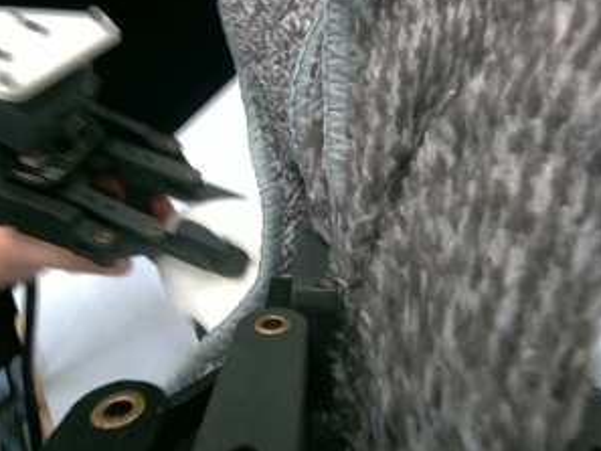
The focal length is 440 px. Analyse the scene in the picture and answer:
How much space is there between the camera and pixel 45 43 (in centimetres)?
18.2

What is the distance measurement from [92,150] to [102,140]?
0.011 metres

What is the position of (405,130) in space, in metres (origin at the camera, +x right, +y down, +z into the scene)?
(0.017, -0.016, 0.072)

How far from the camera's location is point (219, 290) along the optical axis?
220 millimetres

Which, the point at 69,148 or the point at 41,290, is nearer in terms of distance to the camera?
the point at 69,148

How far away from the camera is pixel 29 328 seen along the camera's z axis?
1.481 ft

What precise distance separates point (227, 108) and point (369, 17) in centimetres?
47.0

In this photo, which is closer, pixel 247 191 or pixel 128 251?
pixel 128 251

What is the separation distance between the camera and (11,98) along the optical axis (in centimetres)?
16.9

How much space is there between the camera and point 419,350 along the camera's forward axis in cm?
6.2

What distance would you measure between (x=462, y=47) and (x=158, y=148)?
21.3cm

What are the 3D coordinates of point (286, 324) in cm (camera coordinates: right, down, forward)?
(-0.2, 1.7, 7.7)

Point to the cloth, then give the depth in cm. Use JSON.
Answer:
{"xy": [466, 219], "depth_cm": 6.0}

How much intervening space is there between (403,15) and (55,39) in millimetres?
167

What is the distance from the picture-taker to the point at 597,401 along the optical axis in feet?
0.192

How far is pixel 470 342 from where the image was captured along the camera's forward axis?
0.187 ft

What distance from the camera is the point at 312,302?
8.6cm

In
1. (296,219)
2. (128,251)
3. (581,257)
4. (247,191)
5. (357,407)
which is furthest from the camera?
(247,191)
